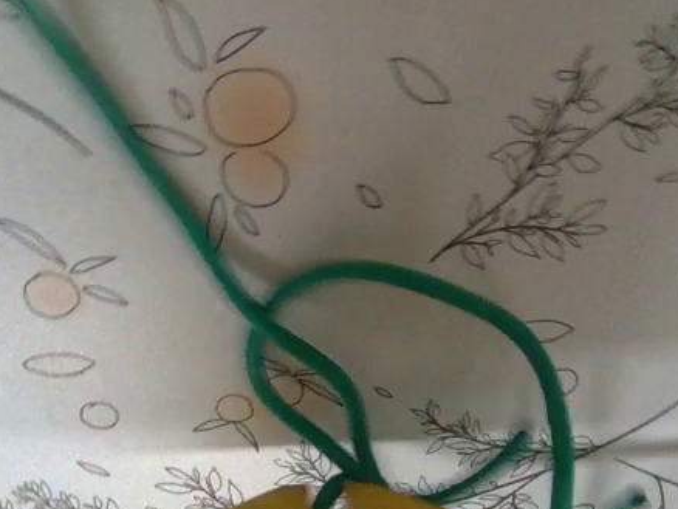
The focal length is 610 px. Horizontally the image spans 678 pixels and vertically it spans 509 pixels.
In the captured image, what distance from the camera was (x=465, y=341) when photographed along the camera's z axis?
3.96 inches

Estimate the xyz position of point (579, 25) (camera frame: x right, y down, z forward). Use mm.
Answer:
(33, -32, 86)

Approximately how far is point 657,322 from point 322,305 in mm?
56

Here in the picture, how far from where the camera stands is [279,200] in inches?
3.56

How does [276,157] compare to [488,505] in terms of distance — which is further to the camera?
[488,505]

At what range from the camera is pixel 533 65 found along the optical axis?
0.087 metres

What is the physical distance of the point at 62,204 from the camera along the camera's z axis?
0.289 ft

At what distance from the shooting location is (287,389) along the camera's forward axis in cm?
10.1

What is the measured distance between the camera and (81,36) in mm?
81

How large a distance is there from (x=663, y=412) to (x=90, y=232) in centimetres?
10.2

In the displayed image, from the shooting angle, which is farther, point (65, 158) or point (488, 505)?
point (488, 505)

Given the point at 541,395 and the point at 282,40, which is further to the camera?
the point at 541,395

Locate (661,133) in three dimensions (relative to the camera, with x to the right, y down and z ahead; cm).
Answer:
(4.8, -1.8, 9.2)

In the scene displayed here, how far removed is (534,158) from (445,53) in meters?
0.021

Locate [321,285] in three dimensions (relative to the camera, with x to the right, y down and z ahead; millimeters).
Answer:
(-3, 5, 95)

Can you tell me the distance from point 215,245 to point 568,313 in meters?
0.058

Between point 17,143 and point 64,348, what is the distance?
0.108 feet

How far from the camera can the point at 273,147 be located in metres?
0.088

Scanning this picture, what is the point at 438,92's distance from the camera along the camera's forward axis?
8.7 cm

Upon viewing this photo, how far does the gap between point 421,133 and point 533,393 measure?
0.163 ft

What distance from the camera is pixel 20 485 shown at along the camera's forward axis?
103mm
